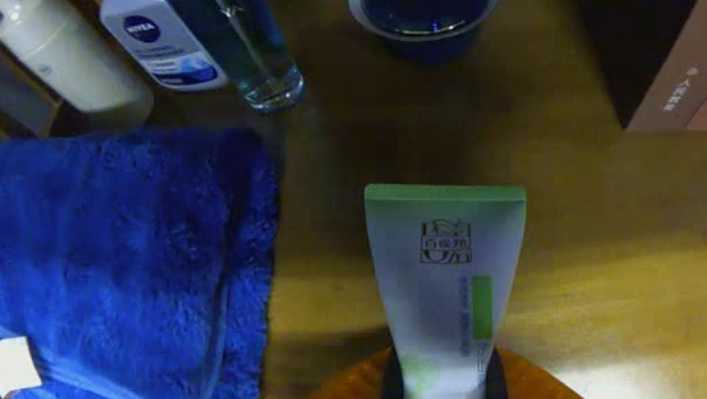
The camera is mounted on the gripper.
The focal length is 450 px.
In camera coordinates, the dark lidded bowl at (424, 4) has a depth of 0.190 meters.
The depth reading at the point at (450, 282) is 0.116 meters.
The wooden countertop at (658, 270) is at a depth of 0.167 meters.
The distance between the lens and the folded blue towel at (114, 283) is 0.157 meters.
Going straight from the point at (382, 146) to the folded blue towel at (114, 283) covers 0.149 meters.
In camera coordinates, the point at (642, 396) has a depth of 0.148 meters.
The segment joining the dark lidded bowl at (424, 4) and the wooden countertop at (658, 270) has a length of 0.182 meters.
